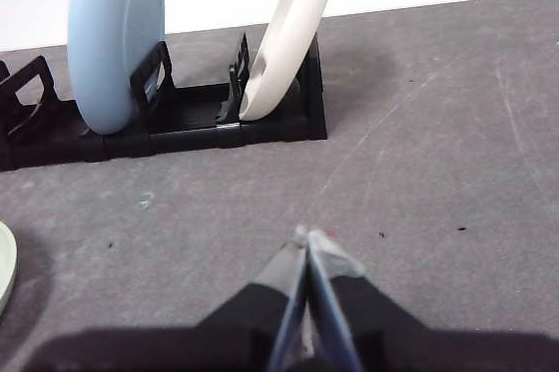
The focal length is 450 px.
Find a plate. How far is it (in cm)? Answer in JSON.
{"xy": [117, 2], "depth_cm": 35.6}
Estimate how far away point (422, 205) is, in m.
0.328
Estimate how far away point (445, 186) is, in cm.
34.3
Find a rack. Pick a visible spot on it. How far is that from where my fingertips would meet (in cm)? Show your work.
Where the fingertips would meet: at (308, 241), depth ≈ 13.4 cm
Rack: at (46, 132), depth ≈ 48.6 cm
Ahead = object depth - fingertip depth = 48.6 - 13.4 = 35.2 cm
Right of the fingertips ≈ -28.1 cm
Down from the fingertips ≈ -5.1 cm
Distance = √(ahead² + right² + down²) = √(35.2² + (-28.1)² + (-5.1)²) = 45.3 cm
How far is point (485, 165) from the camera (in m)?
0.359
